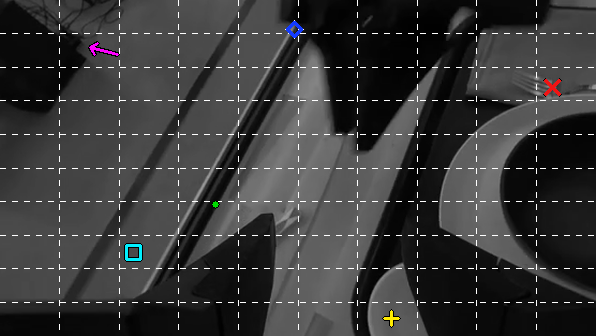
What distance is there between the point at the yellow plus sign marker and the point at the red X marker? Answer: approx. 30.7 centimetres
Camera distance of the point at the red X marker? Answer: approx. 37.0 centimetres
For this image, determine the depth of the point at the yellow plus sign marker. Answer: approx. 27.6 centimetres
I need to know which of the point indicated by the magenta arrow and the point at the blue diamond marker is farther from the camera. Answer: the point indicated by the magenta arrow
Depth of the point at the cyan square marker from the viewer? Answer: approx. 159.9 centimetres
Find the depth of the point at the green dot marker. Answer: approx. 47.4 centimetres
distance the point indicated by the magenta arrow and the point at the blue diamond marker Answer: approx. 246.1 centimetres
